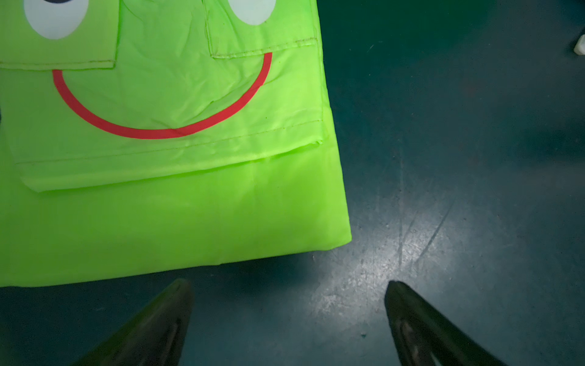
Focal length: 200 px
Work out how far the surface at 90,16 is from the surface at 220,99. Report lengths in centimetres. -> 10 cm.
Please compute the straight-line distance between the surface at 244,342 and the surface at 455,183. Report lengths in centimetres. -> 20 cm.
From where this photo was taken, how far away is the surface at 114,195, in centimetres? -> 13 cm.
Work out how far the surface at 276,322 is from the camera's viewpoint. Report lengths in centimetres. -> 14 cm.
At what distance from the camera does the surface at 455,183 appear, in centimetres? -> 17 cm.
